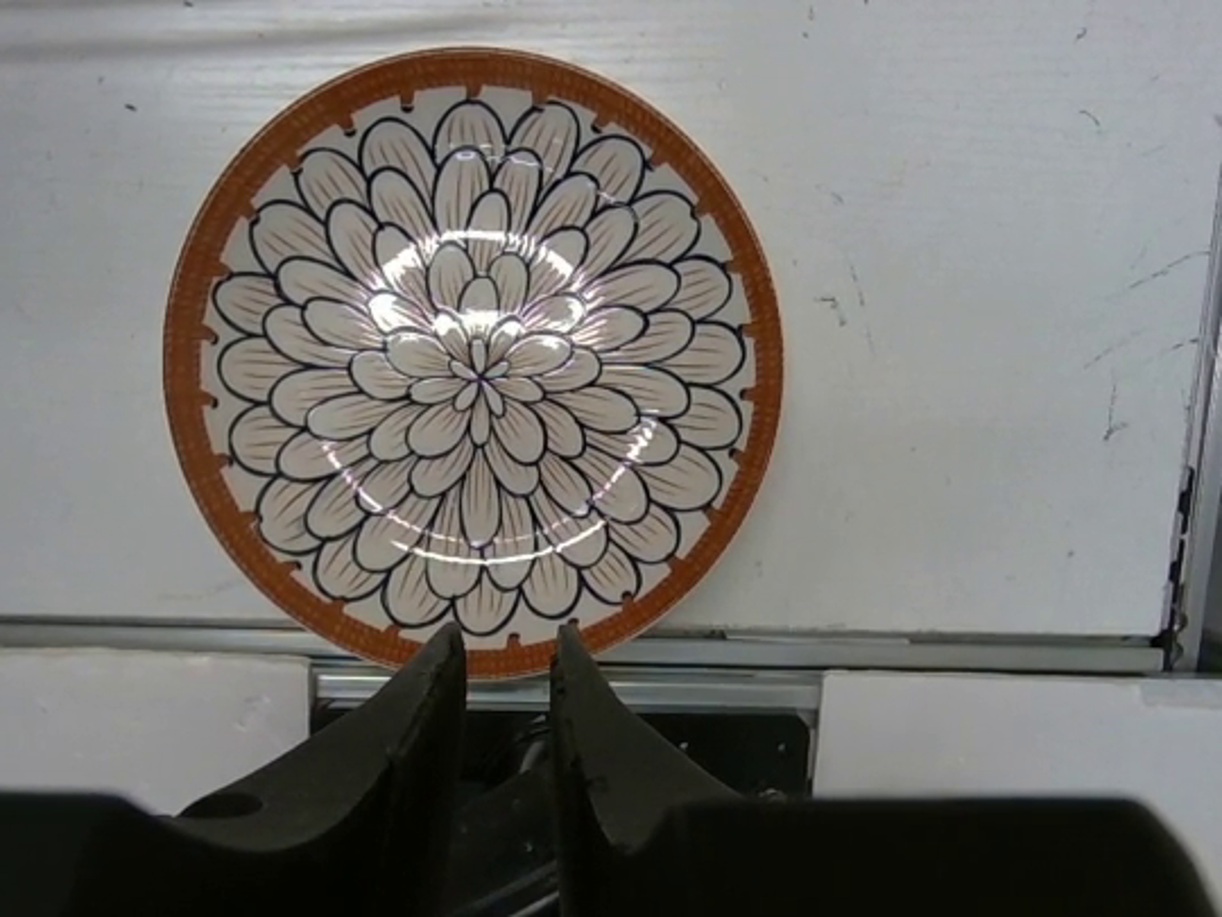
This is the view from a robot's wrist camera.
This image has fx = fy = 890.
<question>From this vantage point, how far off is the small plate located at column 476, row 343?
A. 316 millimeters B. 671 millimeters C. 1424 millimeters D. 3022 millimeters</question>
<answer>A. 316 millimeters</answer>
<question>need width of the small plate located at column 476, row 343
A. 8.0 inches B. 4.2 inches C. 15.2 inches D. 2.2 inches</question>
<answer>A. 8.0 inches</answer>
